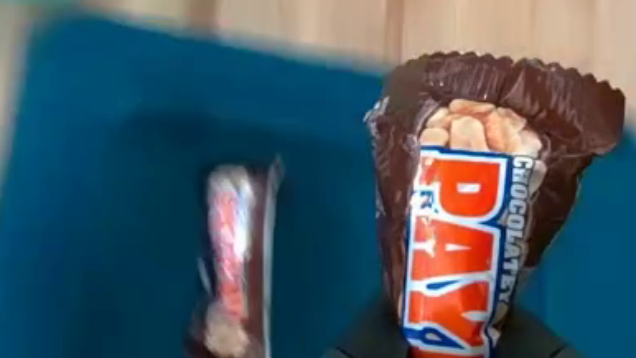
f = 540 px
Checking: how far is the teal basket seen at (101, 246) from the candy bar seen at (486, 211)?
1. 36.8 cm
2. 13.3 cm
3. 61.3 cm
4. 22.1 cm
4
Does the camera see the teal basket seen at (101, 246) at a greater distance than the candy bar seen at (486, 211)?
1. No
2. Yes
2
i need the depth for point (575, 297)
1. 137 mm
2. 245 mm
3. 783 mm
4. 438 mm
2
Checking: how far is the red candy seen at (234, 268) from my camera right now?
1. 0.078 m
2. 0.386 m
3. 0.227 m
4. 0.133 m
3
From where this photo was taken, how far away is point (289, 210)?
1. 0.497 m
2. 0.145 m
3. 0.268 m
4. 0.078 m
3
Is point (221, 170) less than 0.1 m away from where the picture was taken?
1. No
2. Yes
1
